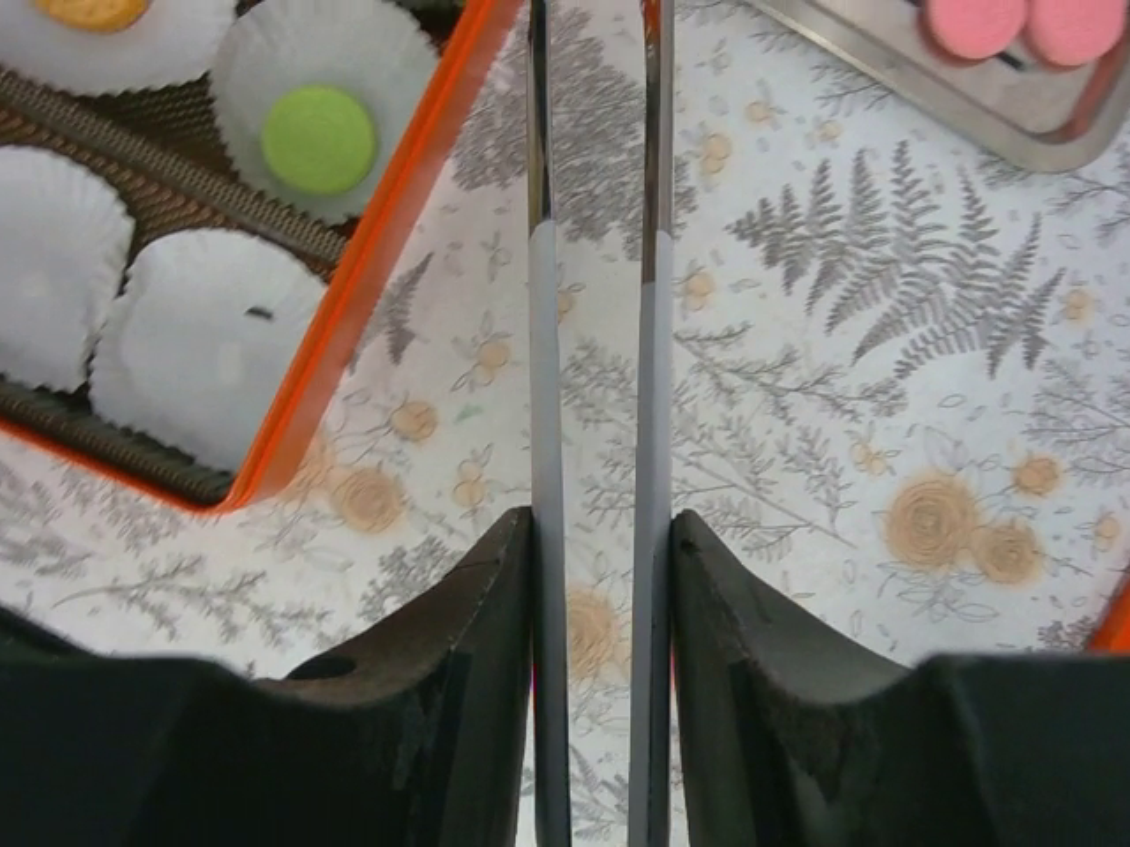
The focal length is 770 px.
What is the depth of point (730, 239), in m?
0.335
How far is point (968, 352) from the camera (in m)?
0.348
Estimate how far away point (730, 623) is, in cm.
8.8
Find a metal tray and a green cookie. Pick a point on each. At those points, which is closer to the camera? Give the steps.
Metal tray: at (1039, 113), depth ≈ 34.4 cm
Green cookie: at (316, 127), depth ≈ 30.3 cm
Depths: 30.3 < 34.4
Closer to the camera: green cookie
